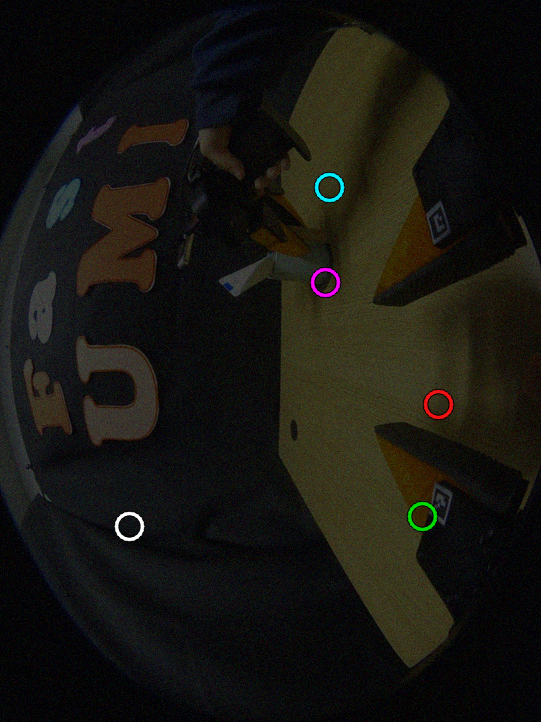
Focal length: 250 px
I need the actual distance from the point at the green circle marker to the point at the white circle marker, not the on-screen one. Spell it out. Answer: eighty-one centimetres
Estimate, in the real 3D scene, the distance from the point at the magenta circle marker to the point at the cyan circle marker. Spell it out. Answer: twenty-two centimetres
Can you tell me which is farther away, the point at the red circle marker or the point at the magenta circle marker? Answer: the point at the magenta circle marker
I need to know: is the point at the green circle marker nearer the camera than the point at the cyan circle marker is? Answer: yes
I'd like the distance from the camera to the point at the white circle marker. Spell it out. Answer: forty-seven centimetres
